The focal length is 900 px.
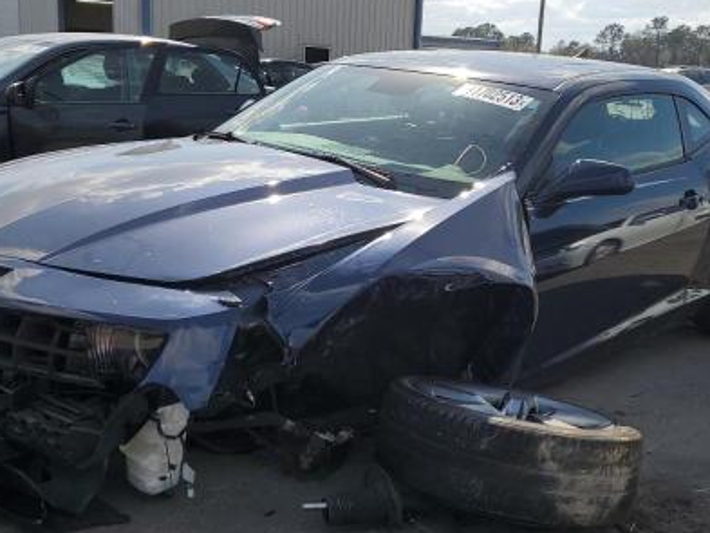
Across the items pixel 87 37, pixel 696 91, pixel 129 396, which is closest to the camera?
pixel 129 396

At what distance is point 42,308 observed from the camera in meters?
2.48

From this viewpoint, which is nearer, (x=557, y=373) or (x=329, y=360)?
(x=329, y=360)

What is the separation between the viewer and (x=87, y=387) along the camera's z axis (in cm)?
262

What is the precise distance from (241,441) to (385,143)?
52.5 inches

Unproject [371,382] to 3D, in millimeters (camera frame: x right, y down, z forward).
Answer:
(56, 402, 3130)

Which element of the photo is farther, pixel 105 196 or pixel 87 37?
pixel 87 37

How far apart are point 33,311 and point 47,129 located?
4.60m

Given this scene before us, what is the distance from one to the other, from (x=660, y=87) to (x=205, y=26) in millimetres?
6194

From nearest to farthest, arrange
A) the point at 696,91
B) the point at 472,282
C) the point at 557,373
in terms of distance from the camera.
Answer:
the point at 472,282
the point at 557,373
the point at 696,91

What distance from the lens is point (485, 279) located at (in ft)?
9.85

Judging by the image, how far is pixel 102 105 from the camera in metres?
7.04

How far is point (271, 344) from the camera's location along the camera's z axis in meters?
2.63

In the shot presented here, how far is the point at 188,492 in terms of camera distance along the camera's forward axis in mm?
3028

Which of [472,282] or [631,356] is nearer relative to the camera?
[472,282]

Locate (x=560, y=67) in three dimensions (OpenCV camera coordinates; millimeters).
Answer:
(967, -933, 4268)

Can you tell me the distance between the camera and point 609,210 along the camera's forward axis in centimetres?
393

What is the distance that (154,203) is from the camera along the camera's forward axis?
9.57 ft

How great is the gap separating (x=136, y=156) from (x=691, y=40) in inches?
2809

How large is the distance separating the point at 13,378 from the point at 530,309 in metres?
1.72

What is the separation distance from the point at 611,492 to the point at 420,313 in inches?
32.9

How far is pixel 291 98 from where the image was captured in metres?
4.36

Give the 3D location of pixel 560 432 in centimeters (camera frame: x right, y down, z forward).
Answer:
(64, 52, 281)
